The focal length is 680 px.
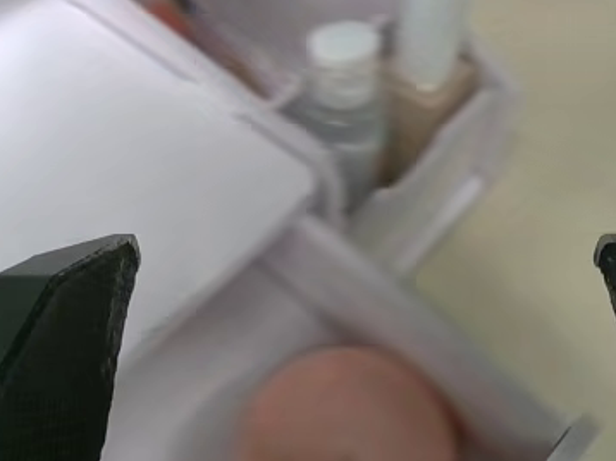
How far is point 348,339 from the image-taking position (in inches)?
8.24

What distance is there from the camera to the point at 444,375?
7.21 inches

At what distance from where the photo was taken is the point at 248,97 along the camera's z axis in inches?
7.88

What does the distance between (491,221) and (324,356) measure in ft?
0.509

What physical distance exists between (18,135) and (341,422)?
0.124m

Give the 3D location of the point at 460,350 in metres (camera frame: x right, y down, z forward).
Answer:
(0.039, 0.031, 0.176)

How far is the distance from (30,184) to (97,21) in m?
0.068

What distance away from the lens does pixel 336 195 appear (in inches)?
7.61

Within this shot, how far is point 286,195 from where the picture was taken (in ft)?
0.594

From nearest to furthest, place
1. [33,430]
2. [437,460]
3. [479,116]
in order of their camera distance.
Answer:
1. [33,430]
2. [437,460]
3. [479,116]

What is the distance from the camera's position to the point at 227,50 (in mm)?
346

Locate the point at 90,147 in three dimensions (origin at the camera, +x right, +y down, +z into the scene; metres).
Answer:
(-0.063, -0.024, 0.194)

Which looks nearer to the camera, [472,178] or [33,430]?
[33,430]

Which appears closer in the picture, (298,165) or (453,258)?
(298,165)

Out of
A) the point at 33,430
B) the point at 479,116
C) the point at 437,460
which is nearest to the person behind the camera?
the point at 33,430

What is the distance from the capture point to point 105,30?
22.1 centimetres

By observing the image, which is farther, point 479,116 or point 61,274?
point 479,116

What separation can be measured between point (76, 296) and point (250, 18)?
0.296 m

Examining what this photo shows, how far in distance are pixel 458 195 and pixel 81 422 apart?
9.60 inches

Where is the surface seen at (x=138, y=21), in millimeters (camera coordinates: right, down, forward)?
(-55, -68, 218)

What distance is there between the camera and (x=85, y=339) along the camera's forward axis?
8.0 cm

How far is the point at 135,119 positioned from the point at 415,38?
0.109m

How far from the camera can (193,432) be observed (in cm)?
19.5
